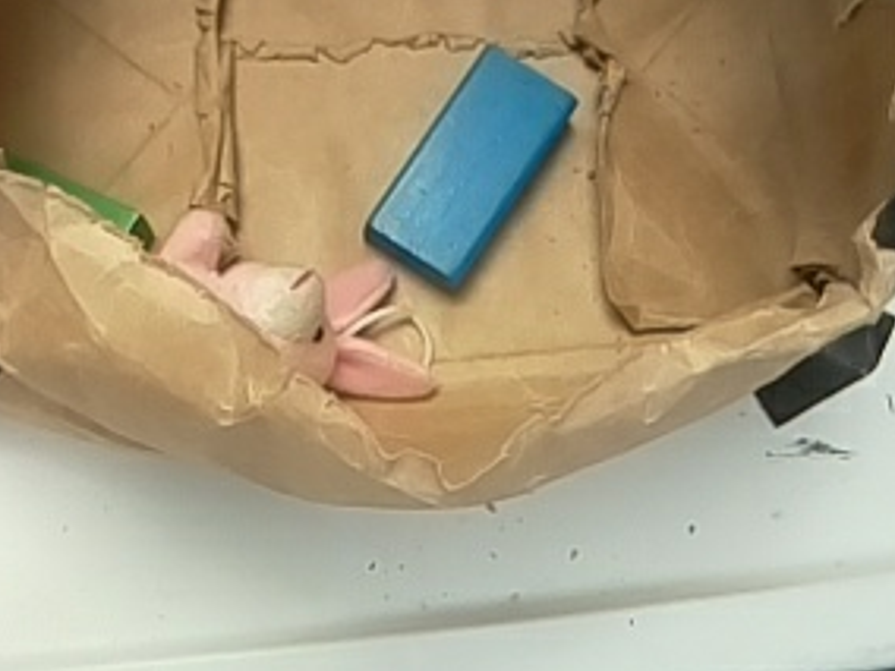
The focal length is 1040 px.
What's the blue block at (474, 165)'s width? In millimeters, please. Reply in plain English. About 30 millimeters.
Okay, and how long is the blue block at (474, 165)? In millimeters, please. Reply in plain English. I make the blue block at (474, 165) about 65 millimeters.
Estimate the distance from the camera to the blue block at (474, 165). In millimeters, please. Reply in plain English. 275 millimeters or so.
